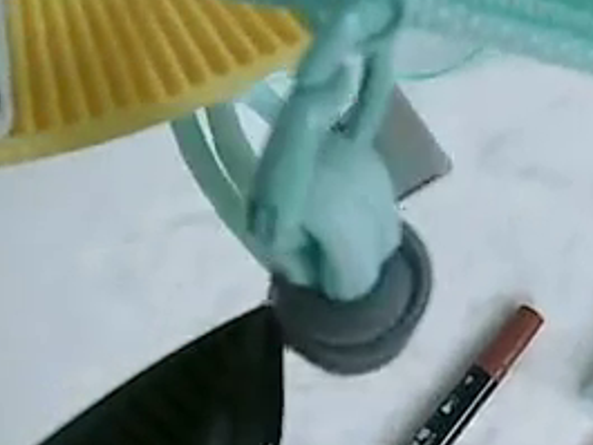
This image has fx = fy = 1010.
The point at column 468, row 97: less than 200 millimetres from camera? no
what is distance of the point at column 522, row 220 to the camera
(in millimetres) 327 millimetres
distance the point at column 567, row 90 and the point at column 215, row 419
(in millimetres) 246 millimetres
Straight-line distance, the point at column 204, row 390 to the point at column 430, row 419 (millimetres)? 218 millimetres
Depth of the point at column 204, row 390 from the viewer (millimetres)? 117 millimetres
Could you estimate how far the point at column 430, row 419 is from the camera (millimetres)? 323 millimetres
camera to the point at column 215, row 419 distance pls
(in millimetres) 113 millimetres
